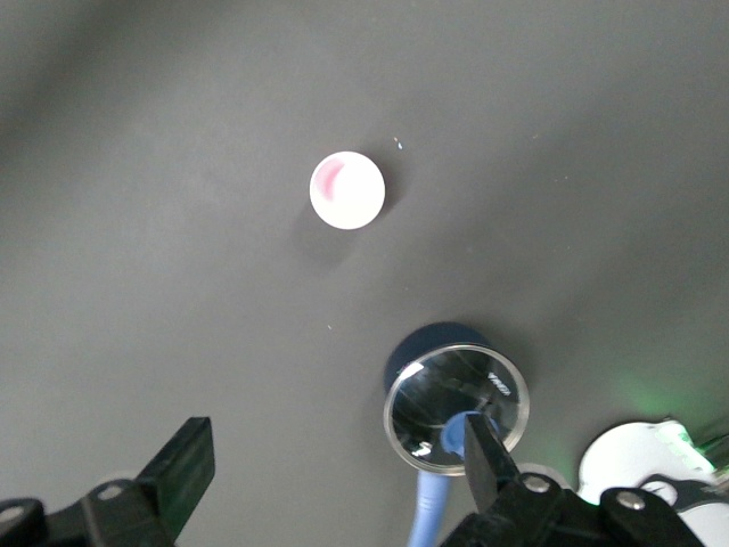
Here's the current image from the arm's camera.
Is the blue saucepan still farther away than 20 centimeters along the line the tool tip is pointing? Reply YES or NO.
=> YES
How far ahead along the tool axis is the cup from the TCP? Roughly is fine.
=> Roughly 34 centimeters ahead of the tips.
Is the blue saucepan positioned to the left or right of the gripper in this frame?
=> Should be right.
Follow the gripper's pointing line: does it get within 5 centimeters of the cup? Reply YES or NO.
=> NO
